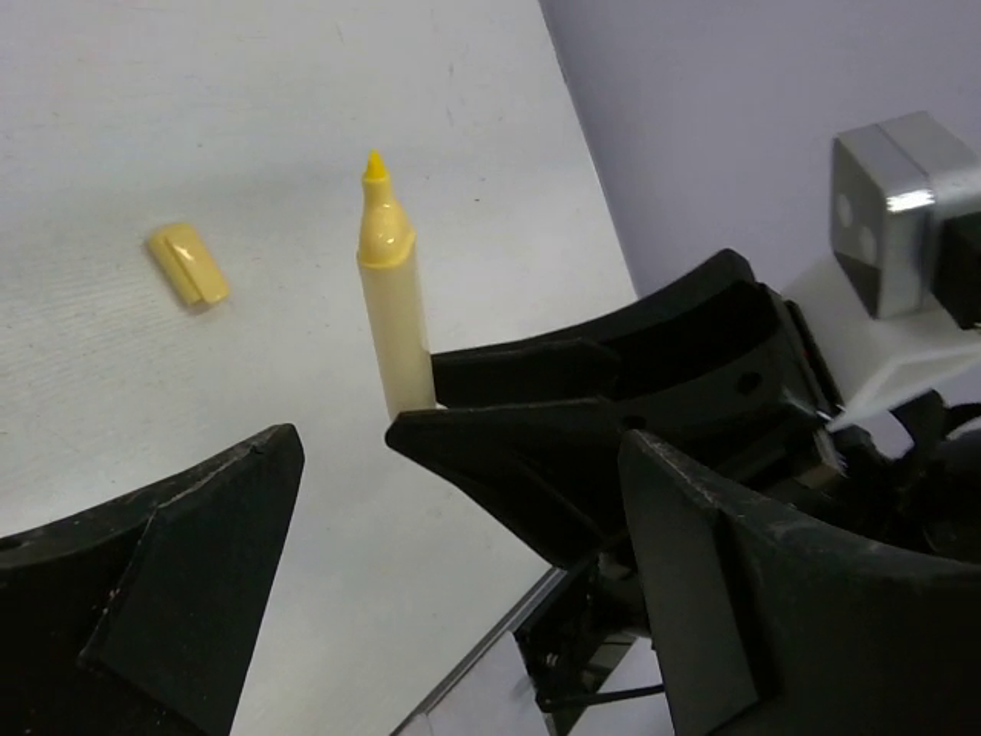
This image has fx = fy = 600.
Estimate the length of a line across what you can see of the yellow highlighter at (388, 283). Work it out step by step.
Physical size ≈ 1.6 cm
Edge pixels: (364, 286), (418, 280)
Size in the image = √((418 - 364)² + (286 - 280)²) = 54 px
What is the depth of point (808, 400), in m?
0.16
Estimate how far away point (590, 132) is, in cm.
67.0
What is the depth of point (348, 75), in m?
0.42
